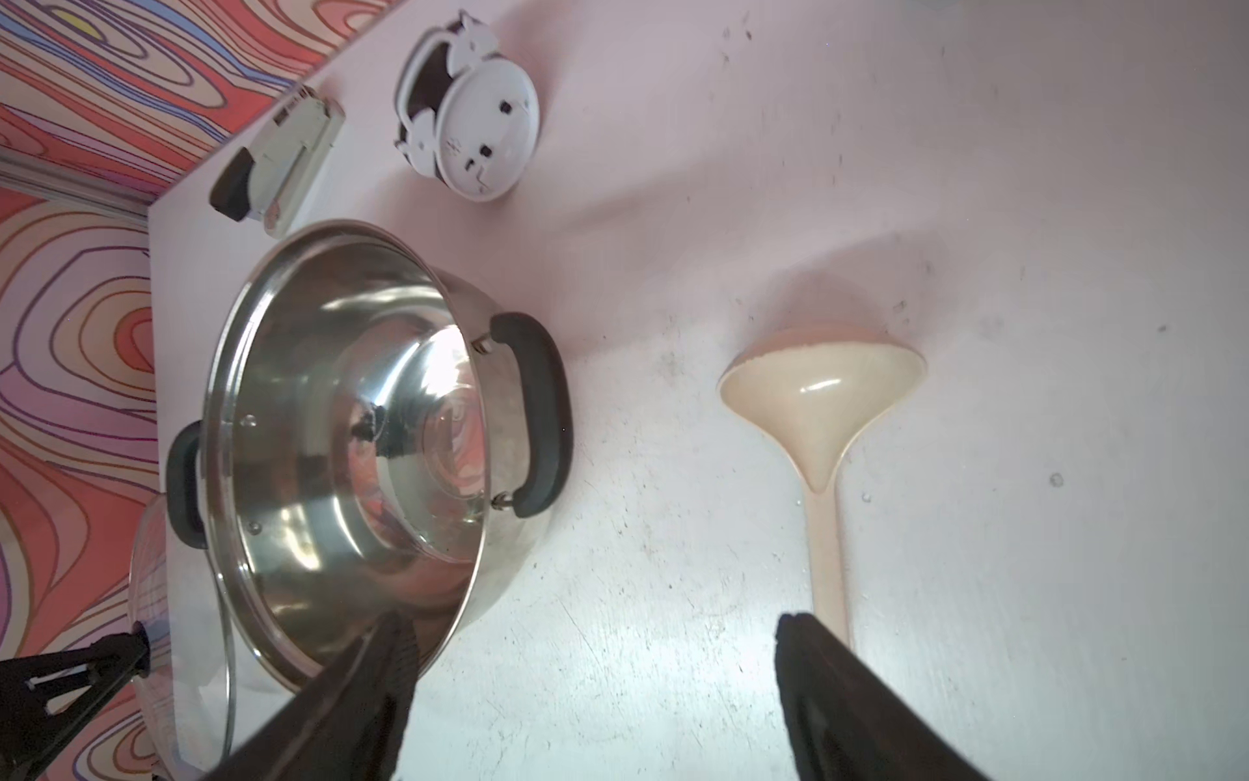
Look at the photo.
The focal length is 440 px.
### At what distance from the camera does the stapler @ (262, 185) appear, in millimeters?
441 mm

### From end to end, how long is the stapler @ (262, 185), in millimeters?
140 mm

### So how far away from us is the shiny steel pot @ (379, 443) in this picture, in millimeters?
401 mm

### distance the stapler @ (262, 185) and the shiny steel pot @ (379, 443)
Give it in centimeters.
27.8 cm

